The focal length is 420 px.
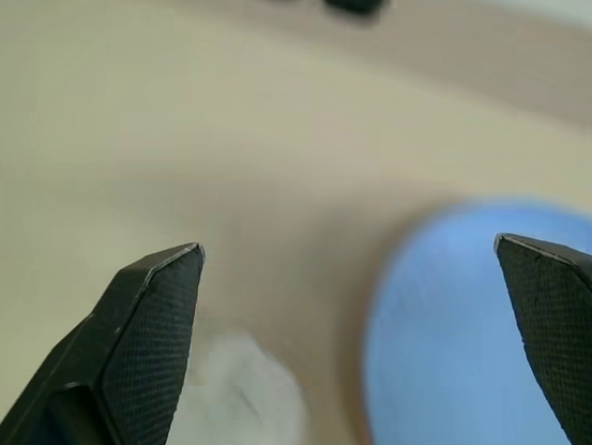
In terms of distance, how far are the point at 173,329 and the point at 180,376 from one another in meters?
0.01

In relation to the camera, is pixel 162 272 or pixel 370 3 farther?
pixel 370 3

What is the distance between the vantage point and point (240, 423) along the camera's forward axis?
14.4 centimetres

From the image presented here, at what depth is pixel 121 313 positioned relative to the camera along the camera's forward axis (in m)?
0.07

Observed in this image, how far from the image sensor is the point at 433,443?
16.0 centimetres

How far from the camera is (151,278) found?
0.07 m

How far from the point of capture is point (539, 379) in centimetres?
8.3

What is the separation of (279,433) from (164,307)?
0.09 meters

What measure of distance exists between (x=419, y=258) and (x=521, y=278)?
0.359ft

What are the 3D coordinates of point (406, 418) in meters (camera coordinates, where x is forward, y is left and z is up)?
(0.161, -0.043, -0.076)

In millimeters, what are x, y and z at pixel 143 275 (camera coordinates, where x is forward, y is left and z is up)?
(75, 27, -9)

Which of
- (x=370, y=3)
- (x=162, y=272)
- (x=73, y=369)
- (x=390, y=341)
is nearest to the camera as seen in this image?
(x=73, y=369)

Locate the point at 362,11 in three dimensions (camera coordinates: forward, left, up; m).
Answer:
(0.385, -0.061, 0.192)

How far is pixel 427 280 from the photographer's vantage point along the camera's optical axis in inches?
7.82

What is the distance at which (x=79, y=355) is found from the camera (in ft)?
0.20

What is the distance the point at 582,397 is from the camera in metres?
0.07

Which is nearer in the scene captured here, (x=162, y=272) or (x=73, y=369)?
(x=73, y=369)

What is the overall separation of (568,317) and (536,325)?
0.038 feet

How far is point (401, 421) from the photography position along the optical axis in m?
0.16

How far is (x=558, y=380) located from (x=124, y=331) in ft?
0.25

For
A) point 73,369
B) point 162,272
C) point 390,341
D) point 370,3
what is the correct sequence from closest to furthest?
point 73,369, point 162,272, point 390,341, point 370,3
